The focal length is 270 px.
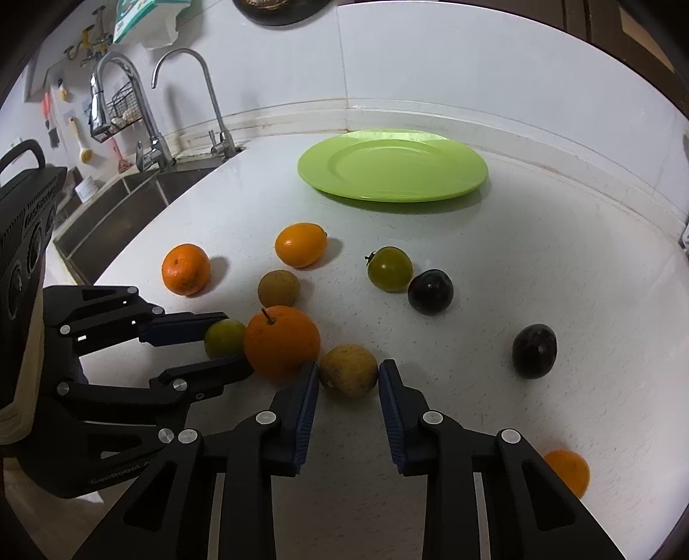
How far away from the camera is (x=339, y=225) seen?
0.22 metres

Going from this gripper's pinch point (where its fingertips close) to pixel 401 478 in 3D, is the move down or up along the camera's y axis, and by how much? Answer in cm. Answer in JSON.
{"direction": "down", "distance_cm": 4.9}

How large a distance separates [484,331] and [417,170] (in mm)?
207

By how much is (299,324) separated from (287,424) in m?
0.06

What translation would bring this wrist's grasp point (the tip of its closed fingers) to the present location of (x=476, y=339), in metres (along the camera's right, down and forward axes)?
(0.075, -0.011, 0.014)

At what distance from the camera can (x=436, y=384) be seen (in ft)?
0.43

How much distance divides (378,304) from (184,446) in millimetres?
134

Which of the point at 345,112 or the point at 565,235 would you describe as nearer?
the point at 565,235

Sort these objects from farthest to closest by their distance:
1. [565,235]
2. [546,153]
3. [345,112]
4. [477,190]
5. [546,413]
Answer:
[345,112] → [546,153] → [477,190] → [565,235] → [546,413]

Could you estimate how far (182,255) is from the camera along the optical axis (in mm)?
169

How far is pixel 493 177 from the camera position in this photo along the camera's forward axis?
0.27 m

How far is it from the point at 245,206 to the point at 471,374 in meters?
0.27

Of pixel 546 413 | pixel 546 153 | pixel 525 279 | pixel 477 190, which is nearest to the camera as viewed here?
pixel 546 413

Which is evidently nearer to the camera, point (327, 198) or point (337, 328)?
point (337, 328)

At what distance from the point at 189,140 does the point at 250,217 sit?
21.35 inches

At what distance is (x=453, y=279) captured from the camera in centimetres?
17.4

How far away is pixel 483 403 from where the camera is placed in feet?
0.39

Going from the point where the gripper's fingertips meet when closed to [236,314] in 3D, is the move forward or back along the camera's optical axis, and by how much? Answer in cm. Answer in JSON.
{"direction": "forward", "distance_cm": 4.3}

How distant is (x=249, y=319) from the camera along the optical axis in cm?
16.9

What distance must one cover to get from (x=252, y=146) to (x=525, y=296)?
49.4 centimetres

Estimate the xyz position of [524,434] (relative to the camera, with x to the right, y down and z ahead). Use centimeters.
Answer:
(9.3, 7.3, 10.4)

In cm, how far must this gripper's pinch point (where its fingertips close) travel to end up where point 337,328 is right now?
3.5

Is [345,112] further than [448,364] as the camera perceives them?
Yes

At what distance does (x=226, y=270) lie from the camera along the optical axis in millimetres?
202

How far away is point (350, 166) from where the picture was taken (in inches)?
11.32

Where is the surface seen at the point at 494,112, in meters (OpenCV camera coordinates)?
(0.219, -0.276, 0.282)

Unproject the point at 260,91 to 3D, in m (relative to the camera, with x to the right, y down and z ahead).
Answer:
(-0.174, -0.405, 0.390)
